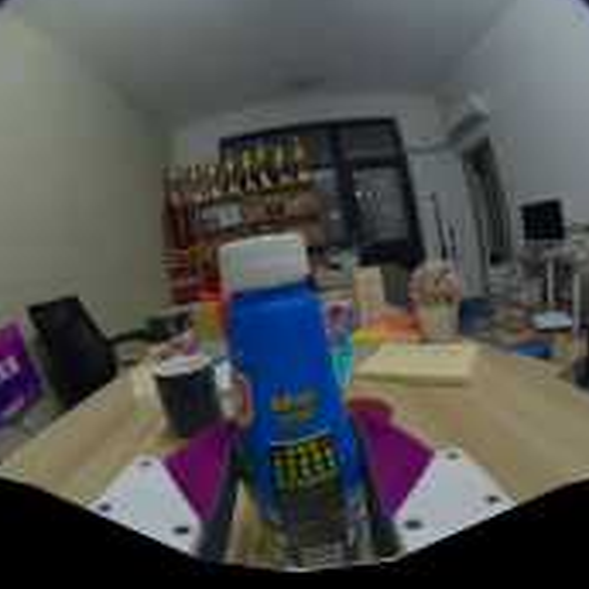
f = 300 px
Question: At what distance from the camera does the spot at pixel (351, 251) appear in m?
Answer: Around 3.56 meters.

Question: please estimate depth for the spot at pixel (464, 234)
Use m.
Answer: Around 3.60 meters.

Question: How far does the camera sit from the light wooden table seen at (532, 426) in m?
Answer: Around 0.22 meters.

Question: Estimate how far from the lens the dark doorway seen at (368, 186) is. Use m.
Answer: Around 3.58 meters.

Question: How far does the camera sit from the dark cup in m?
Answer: Around 0.32 meters.

